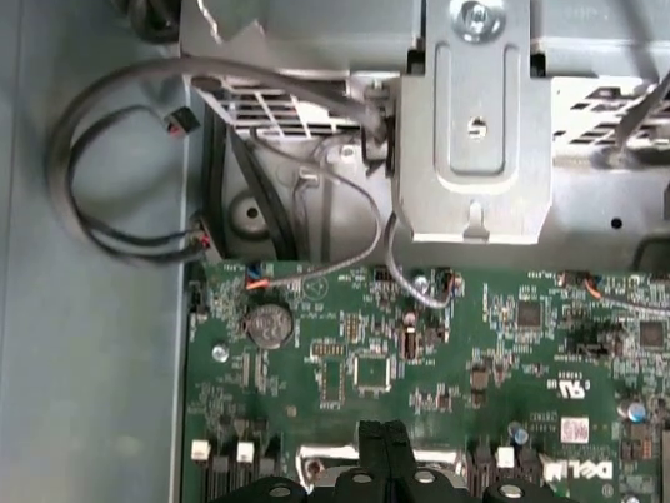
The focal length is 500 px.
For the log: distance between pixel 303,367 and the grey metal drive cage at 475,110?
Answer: about 5.6in
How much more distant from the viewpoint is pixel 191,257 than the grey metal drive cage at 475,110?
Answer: about 1.8in
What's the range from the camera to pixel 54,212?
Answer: about 5.4in
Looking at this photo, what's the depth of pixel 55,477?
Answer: about 5.6in
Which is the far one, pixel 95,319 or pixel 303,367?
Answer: pixel 303,367
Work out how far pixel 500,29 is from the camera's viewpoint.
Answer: about 6.1in
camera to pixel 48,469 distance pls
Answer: about 5.5in
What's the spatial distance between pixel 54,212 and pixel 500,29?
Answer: about 5.7in
